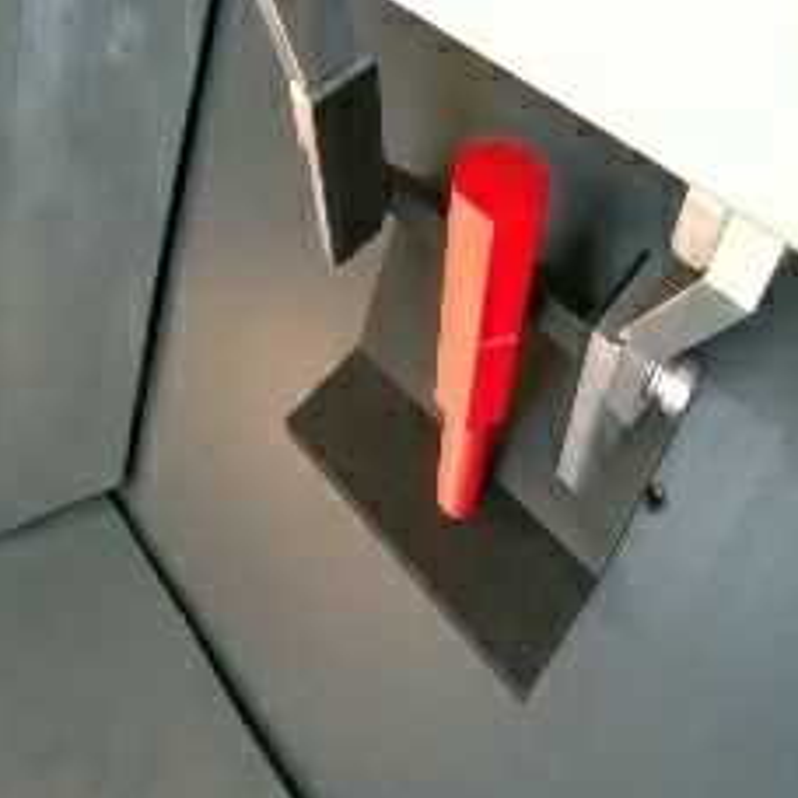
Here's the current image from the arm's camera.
(1) Can you estimate how wide the red peg at (x=502, y=194) actually is?
Solution: about 19 mm
(2) what is distance of the red peg at (x=502, y=194) to the camera
Solution: about 113 mm
